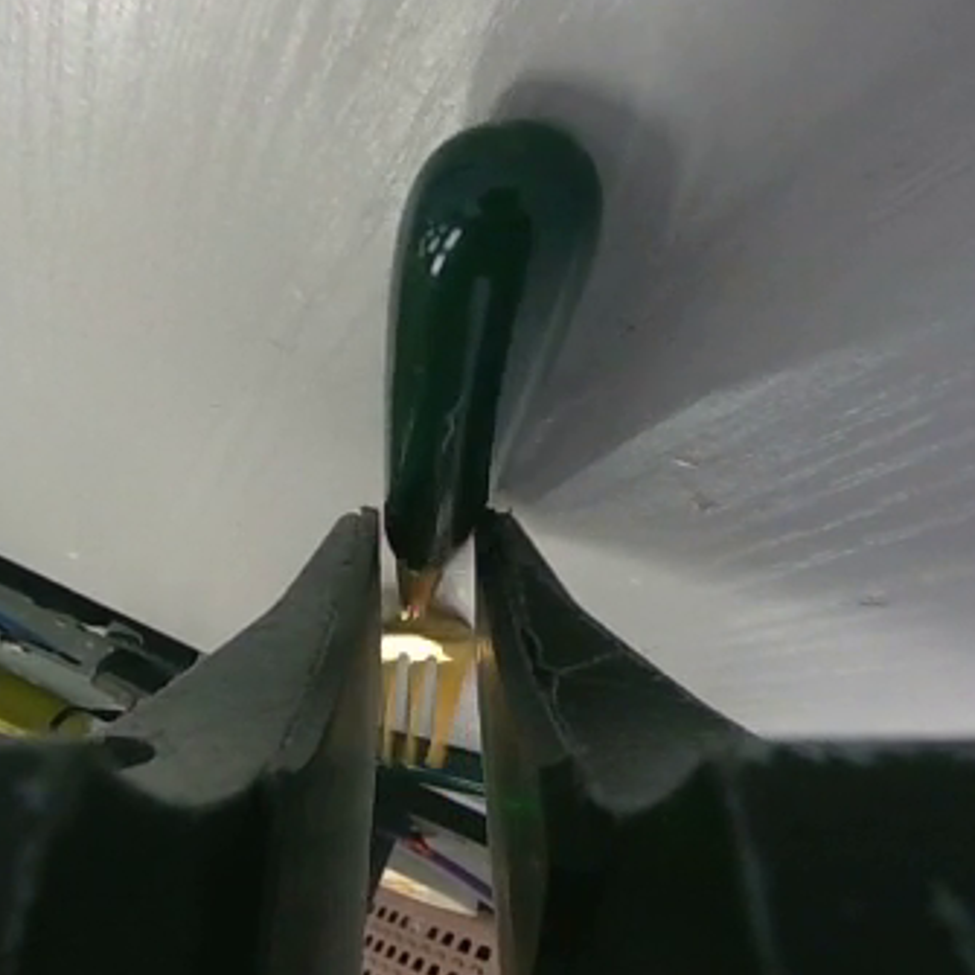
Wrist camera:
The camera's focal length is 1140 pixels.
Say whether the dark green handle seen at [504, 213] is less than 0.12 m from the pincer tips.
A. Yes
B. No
A.
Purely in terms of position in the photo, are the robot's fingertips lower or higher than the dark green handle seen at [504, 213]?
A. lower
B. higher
A.
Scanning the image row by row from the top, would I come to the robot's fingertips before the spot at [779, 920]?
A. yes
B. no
A.
